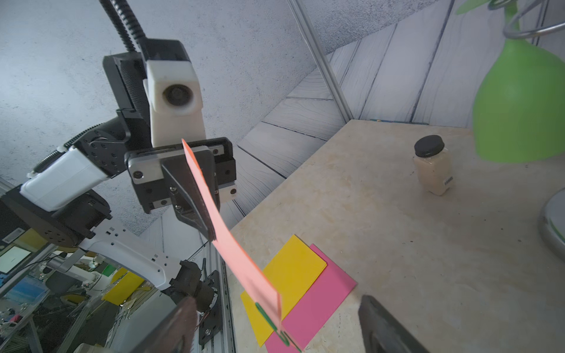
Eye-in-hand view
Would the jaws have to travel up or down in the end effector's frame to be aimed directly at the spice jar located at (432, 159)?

down

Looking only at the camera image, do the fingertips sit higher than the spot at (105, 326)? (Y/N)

Y

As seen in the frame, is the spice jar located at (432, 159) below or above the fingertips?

above

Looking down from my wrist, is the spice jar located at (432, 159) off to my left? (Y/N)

N

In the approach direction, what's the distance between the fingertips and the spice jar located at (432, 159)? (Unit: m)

about 0.268m

